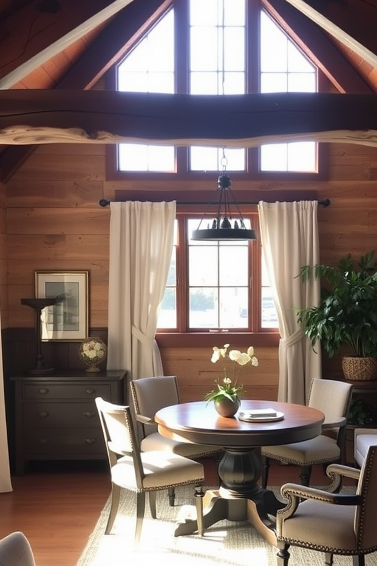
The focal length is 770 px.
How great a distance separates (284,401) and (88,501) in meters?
2.02

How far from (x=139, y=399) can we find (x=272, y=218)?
7.07 ft

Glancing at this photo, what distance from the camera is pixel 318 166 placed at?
688 centimetres

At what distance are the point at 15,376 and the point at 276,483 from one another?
2313 millimetres

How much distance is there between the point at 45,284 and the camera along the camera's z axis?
6942 millimetres

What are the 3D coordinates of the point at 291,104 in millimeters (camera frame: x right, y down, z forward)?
(575, -986, 4356)

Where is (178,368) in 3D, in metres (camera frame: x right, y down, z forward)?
(-0.09, 0.78, 6.97)

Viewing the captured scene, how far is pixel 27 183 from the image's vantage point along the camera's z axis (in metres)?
6.92

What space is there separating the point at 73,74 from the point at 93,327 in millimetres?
2153

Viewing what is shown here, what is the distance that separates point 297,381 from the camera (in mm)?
6742

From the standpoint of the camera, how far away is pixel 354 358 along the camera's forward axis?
256 inches

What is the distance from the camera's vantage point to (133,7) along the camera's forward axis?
646 centimetres

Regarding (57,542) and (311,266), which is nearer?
(57,542)

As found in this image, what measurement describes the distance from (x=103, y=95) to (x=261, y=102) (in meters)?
0.88

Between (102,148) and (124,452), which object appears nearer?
(124,452)

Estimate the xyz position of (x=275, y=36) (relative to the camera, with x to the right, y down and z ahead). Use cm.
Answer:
(77, -216, 695)

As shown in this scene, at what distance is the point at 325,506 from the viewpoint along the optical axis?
3.82m

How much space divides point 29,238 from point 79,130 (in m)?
2.74

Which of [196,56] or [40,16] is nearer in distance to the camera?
[40,16]

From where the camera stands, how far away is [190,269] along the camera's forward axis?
7044 mm

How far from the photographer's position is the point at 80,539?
15.6 feet
